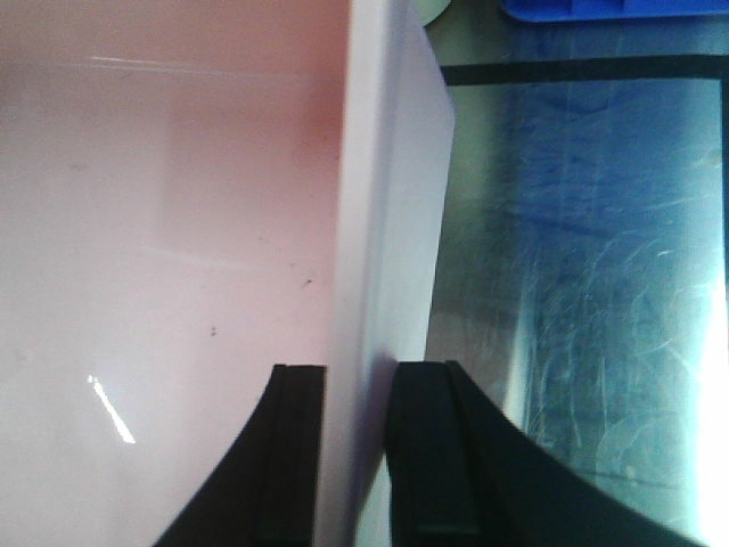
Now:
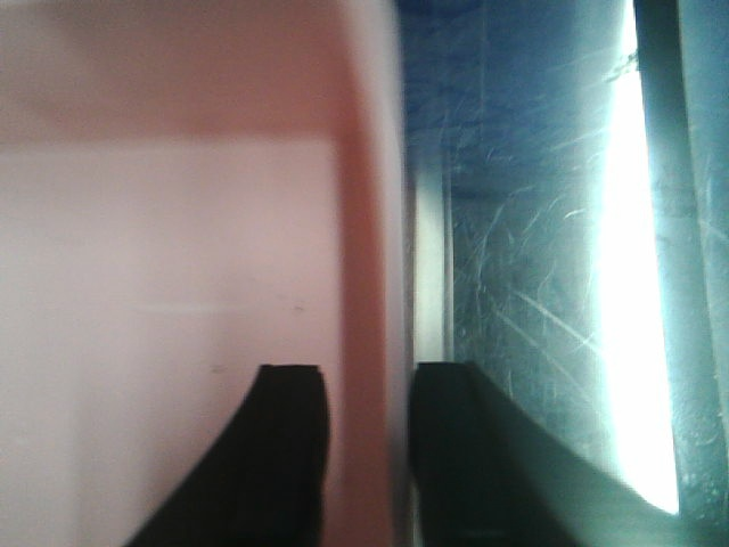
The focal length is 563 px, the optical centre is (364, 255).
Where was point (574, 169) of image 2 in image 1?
[669, 222]
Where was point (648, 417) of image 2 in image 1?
[710, 405]
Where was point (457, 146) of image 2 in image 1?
[581, 197]
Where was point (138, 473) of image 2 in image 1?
hidden
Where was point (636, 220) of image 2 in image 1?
[713, 263]
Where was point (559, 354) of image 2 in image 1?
[644, 351]
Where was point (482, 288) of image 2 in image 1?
[589, 297]
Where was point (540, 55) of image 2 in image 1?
[650, 144]
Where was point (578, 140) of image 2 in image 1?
[674, 203]
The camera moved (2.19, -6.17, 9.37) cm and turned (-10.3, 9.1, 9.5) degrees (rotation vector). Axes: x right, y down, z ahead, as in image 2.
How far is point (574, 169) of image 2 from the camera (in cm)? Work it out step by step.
In image 1: (669, 222)
Lens distortion: small
With the camera's turn undone = (669, 222) rotated by (10.3, -9.1, -9.5) degrees = (553, 83)
Shift in y = 83 - 169 = -86 px
Pixels from centre = 83 - 255 = -172 px
Depth = (focal length × move down - pixels from centre × move ahead) / shift = (563 × (-6.17) - (-172) × 9.37) / (-86) = (-3473.71 - (-1611.64)) / (-86) = -1862.07 / (-86) = 21.7 cm
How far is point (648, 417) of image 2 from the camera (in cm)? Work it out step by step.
In image 1: (710, 405)
Lens distortion: small
With the camera's turn undone = (710, 405) rotated by (10.3, -9.1, -9.5) degrees = (601, 247)
Shift in y = 247 - 417 = -170 px
Pixels from centre = 247 - 255 = -8 px
Depth = (focal length × move down - pixels from centre × move ahead) / shift = (563 × (-6.17) - (-8) × 9.37) / (-170) = (-3473.71 - (-74.96)) / (-170) = -3398.75 / (-170) = 20.0 cm
